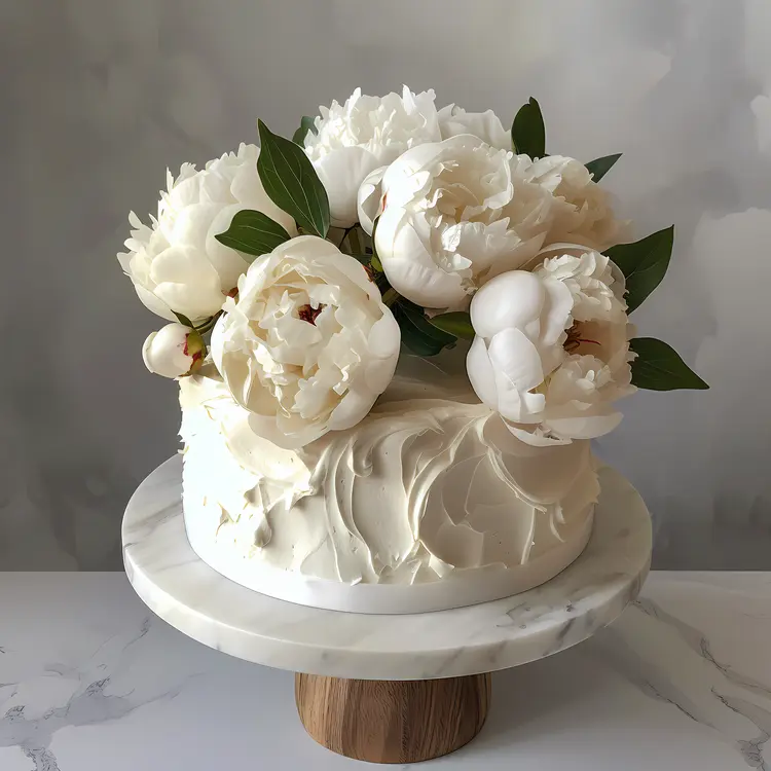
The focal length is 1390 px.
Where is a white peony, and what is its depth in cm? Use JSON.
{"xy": [305, 342], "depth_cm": 64.7}
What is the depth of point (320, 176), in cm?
73.3
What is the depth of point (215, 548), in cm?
74.8
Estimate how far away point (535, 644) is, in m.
0.70
